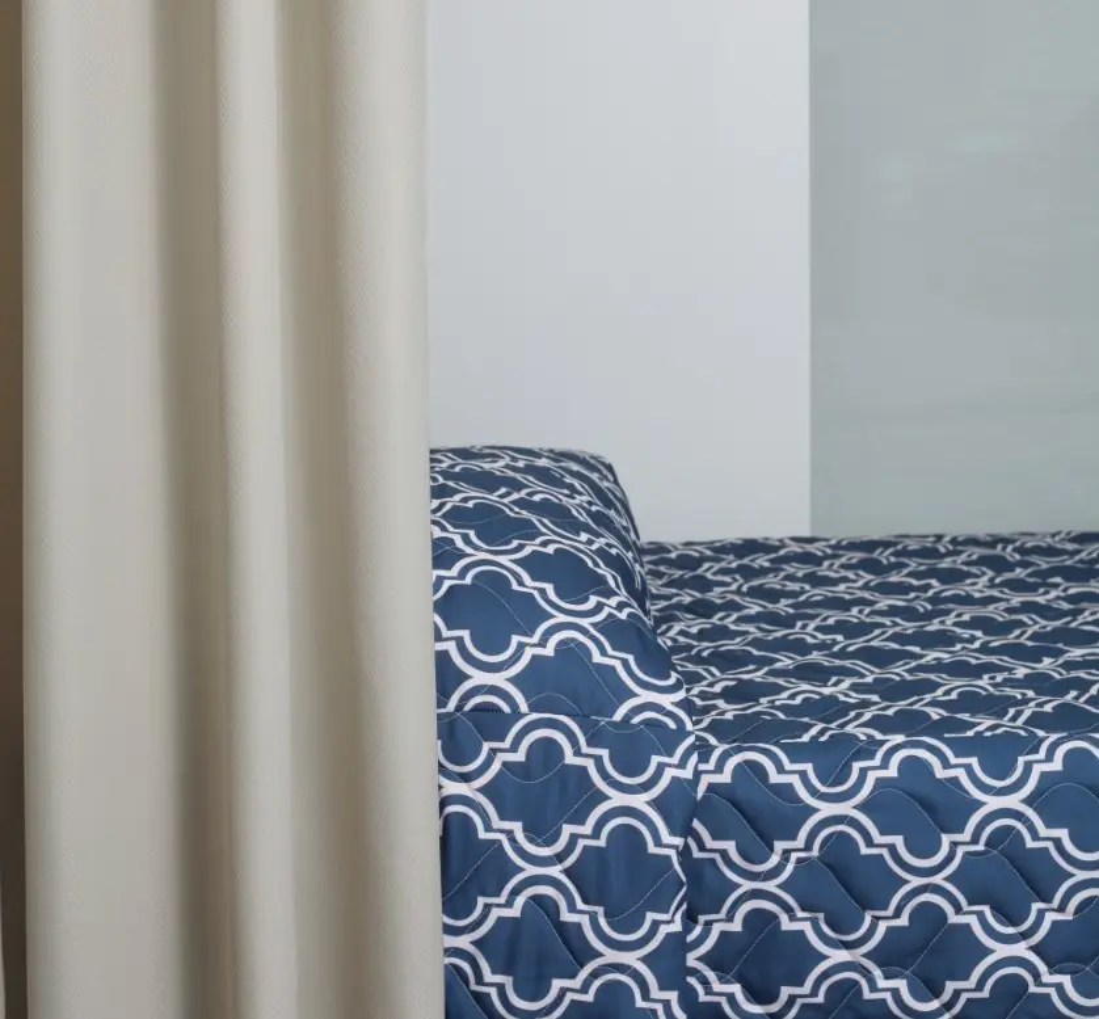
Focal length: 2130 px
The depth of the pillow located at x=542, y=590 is 2.3 m.
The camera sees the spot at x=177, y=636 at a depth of 2.0 m.
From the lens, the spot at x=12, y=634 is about 2.1 m away.
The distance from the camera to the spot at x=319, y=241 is 2.0 m.
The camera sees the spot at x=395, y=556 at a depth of 2.0 m.
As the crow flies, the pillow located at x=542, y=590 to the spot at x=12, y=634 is 0.6 m.
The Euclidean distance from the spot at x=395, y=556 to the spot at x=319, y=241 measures 0.3 m.
